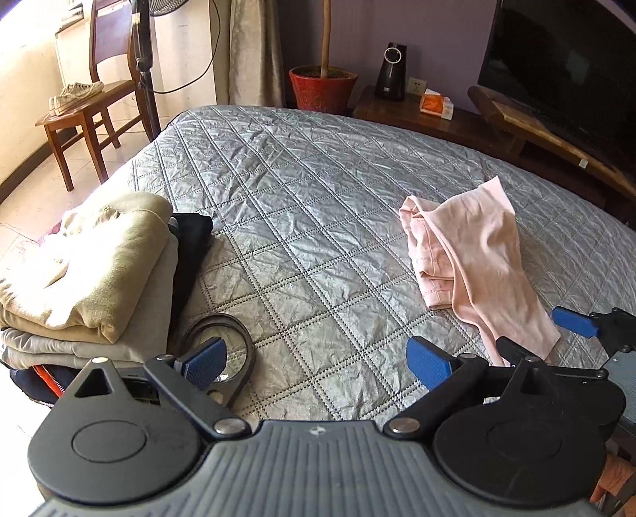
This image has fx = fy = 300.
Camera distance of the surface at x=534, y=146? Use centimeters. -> 84
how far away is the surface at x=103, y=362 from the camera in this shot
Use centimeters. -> 8
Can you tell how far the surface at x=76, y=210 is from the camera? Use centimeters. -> 25
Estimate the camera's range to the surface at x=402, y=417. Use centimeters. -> 6
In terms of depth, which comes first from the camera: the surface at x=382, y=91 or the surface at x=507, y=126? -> surface at x=507, y=126
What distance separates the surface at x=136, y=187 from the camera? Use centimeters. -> 39
